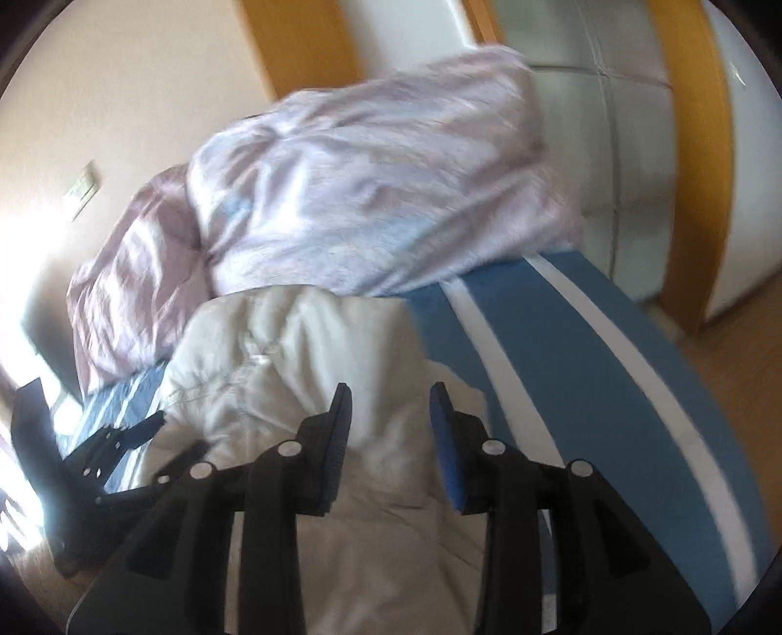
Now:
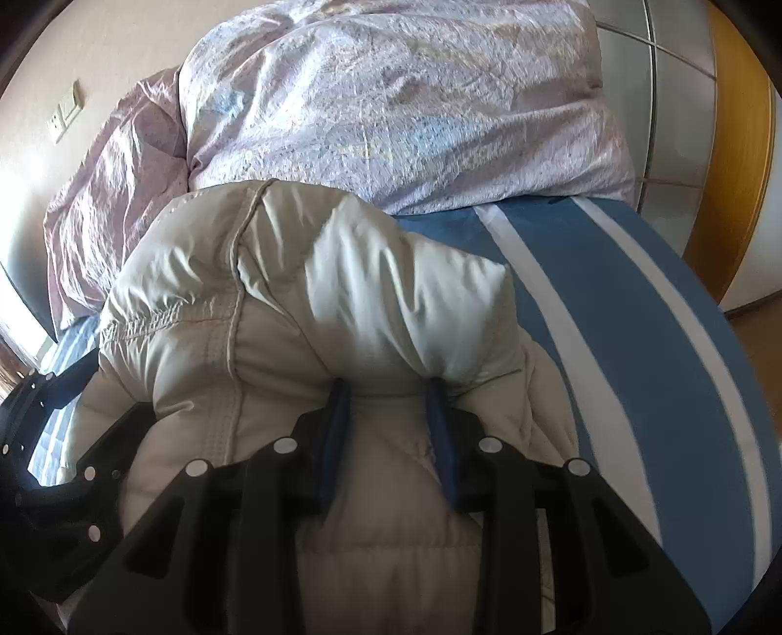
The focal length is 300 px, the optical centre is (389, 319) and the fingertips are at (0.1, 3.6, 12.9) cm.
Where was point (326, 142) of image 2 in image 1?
[317, 245]
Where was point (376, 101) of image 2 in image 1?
[352, 208]
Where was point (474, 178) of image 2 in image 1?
[437, 259]
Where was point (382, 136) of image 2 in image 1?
[359, 236]
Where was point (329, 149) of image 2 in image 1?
[320, 249]
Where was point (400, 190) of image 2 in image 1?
[378, 277]
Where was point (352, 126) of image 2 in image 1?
[336, 231]
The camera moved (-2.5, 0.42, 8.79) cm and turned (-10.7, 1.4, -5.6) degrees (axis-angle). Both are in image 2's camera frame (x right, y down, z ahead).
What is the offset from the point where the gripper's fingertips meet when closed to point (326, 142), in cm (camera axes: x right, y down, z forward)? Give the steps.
Match in image 1: (317, 245)
Lens distortion: too large to triangulate
Estimated depth ≈ 25.8 cm
Right of the camera ≈ -6.4 cm
Down from the camera ≈ -17.7 cm
Offset = (right, down, depth) - fingertips = (-6.4, -17.7, 25.8) - (0.1, 3.6, 12.9) = (-6.5, -21.3, 12.9) cm
Would closing now pinch that exact spot? no
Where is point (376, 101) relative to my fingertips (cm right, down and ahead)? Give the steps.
Match in image 1: (352, 208)
Lens distortion: too large to triangulate
Estimated depth ≈ 22.9 cm
Right of the camera ≈ -1.3 cm
Down from the camera ≈ -20.7 cm
Offset = (right, down, depth) - fingertips = (-1.3, -20.7, 22.9) - (0.1, 3.6, 12.9) = (-1.4, -24.3, 10.0) cm
Would closing now pinch that exact spot? no
